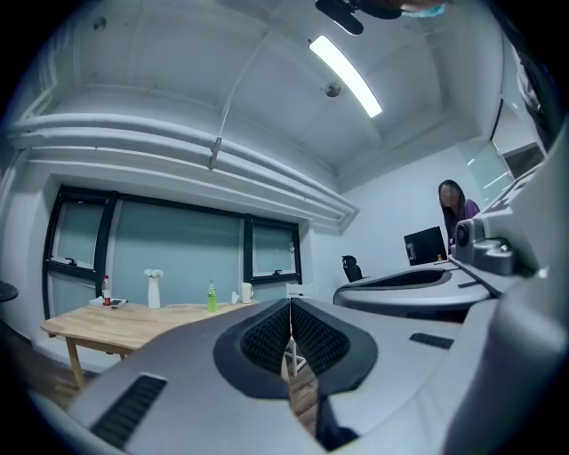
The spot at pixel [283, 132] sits 2.07 m from the camera.
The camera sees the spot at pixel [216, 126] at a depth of 1.40 m.
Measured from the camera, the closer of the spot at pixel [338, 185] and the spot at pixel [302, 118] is the spot at pixel [302, 118].
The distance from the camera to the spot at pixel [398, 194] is 1.82 m.
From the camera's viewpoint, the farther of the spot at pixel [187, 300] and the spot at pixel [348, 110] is the spot at pixel [348, 110].
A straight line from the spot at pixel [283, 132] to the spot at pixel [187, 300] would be 2.83 m long.
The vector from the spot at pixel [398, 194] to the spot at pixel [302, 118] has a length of 2.02 m.
